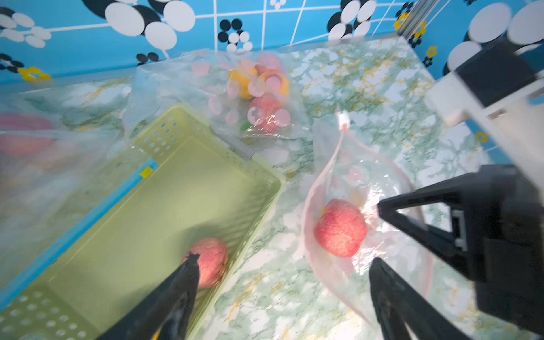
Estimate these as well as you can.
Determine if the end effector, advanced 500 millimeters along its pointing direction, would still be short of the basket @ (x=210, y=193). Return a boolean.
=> False
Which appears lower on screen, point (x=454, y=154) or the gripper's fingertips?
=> The gripper's fingertips
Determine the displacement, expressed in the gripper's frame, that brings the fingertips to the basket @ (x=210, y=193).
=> 12.5 centimeters left, 11.4 centimeters down, 21.6 centimeters forward
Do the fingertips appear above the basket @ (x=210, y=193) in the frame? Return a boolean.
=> False
